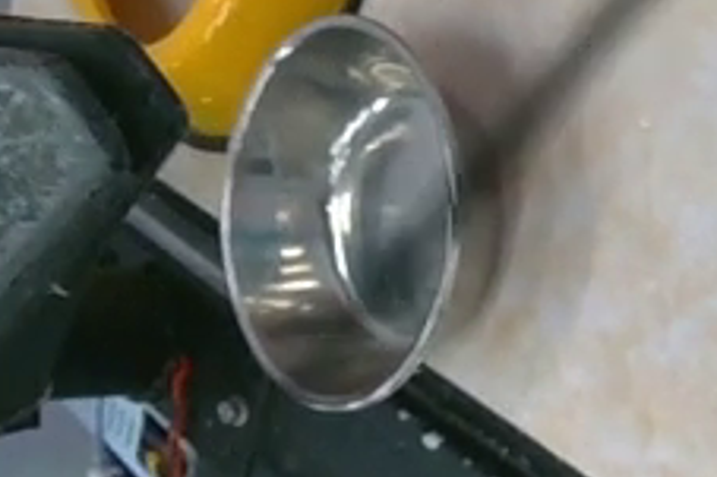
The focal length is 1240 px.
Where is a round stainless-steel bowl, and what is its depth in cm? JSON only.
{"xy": [345, 159], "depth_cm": 48.7}
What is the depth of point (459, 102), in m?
0.45
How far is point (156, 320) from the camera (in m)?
0.58
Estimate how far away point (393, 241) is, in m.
0.47
